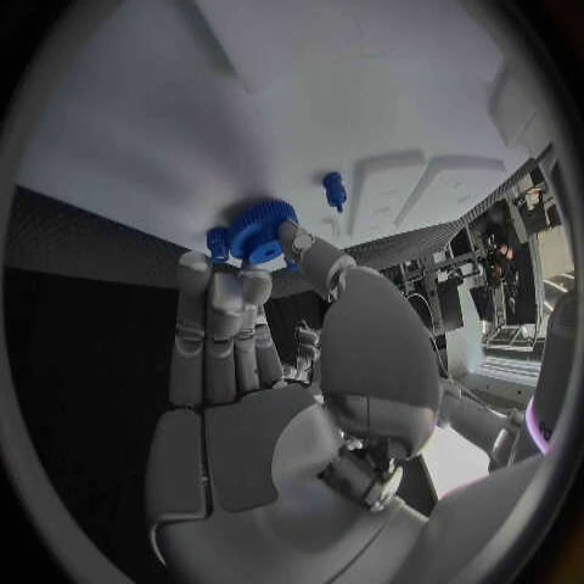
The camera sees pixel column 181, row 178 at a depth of 7 centimeters.
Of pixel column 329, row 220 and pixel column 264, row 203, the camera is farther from pixel column 329, row 220.
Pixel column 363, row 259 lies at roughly 37 centimeters from the camera.
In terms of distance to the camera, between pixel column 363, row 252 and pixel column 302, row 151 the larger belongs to pixel column 363, row 252.
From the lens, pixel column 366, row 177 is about 9 centimeters away.
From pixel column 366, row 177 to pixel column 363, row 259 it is 30 centimeters.
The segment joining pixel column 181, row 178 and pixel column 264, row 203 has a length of 6 centimeters.
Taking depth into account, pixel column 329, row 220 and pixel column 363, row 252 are 18 centimeters apart.
